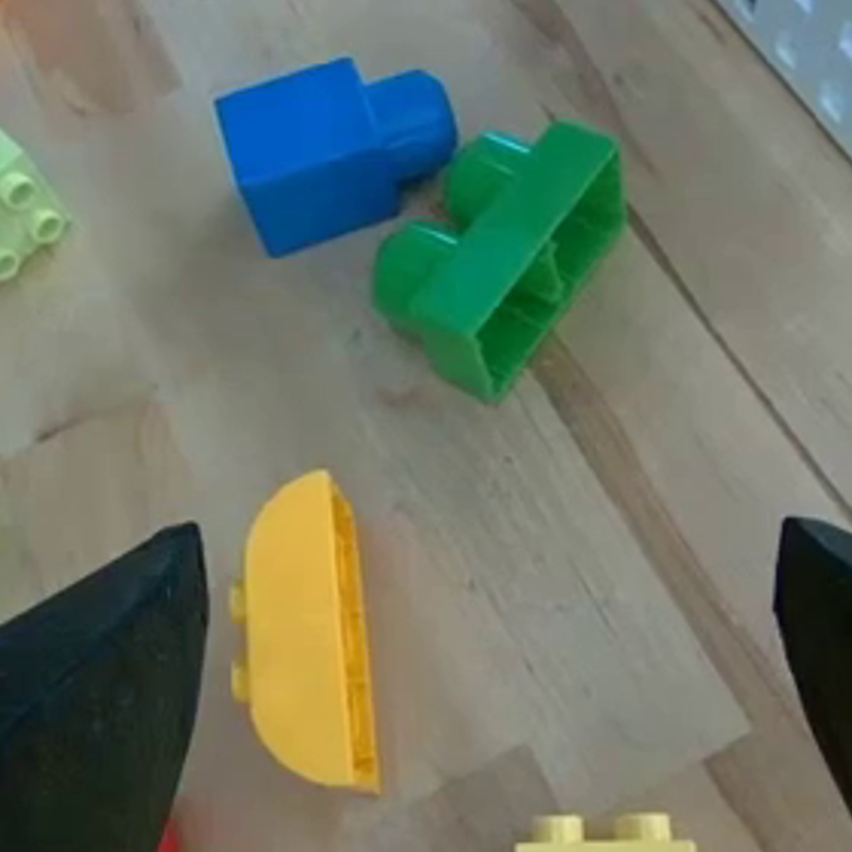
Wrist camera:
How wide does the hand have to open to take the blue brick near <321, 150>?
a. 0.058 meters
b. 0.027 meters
a
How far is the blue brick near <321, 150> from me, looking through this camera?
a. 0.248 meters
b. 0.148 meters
a
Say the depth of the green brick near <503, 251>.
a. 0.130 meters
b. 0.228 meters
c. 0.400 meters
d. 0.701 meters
b
